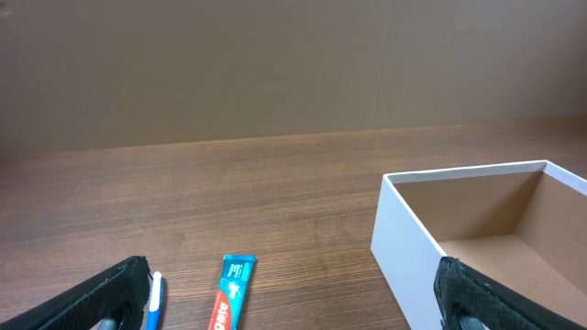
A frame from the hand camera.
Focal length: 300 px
**Advance the TCP 0.2 m along its approach direction: would it remain short of the toothpaste tube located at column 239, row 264?
Options: Yes | No**
No

**In this wrist-cam shot, is the toothpaste tube on the left or the right side of the fingers?
Options: right | left**
left

